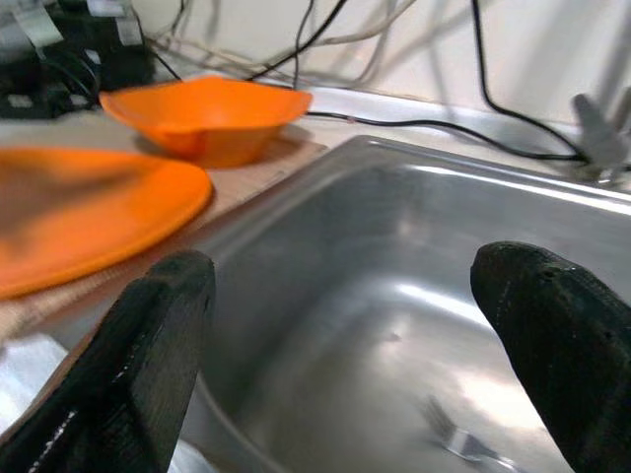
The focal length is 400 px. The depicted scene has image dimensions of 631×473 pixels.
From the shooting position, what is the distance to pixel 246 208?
1.081 feet

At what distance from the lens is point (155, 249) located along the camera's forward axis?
26.5 centimetres

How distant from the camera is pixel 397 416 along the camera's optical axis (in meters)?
0.367

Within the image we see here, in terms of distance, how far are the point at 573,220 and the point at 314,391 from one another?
30.3 cm

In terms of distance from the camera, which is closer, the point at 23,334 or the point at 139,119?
the point at 23,334

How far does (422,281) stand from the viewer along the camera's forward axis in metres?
0.476

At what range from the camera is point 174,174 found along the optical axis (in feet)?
1.159

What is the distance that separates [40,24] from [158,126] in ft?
1.484

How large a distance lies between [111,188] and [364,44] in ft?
1.205

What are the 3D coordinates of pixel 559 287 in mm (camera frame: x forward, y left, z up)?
(72, -45, -10)

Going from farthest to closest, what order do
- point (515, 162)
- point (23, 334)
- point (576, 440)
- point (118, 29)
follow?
point (118, 29) > point (515, 162) > point (23, 334) > point (576, 440)

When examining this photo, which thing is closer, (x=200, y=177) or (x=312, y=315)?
(x=200, y=177)

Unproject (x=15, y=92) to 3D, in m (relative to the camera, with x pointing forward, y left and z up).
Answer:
(0.502, 0.382, 0.177)

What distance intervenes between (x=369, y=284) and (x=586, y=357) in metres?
0.410

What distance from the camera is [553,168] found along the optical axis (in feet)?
1.411

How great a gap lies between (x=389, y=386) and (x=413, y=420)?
4.0cm

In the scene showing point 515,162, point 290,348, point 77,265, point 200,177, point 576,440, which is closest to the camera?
point 576,440

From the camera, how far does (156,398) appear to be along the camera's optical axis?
0.066 metres

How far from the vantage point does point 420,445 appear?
34.4 cm

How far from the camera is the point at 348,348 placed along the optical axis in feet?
1.409

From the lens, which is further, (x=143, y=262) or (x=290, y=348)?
(x=290, y=348)

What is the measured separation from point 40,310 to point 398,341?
0.343 m

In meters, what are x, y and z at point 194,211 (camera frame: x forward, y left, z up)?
(0.291, 0.088, 0.014)
